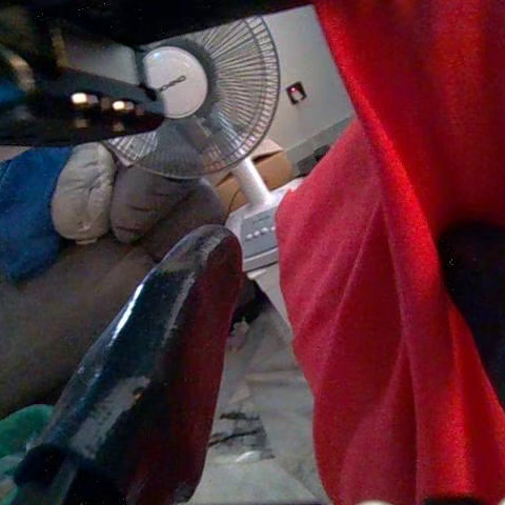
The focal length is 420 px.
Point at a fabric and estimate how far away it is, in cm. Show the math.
Position in the image: (82, 197)
Endpoints: (56, 189), (110, 195)
Span in pixels = √((110 − 56)² + (195 − 189)²) = 54 px
Real span ≈ 14.1 cm
Distance from the camera = focal length × real span / span in pixels = 420 × 14.1 / 54 = 109.7 cm
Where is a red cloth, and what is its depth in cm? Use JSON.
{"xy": [477, 95], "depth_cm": 7.7}
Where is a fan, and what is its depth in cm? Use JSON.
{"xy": [215, 76], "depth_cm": 74.8}
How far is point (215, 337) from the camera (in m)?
0.079
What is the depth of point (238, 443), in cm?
93.3
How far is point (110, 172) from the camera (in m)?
1.139
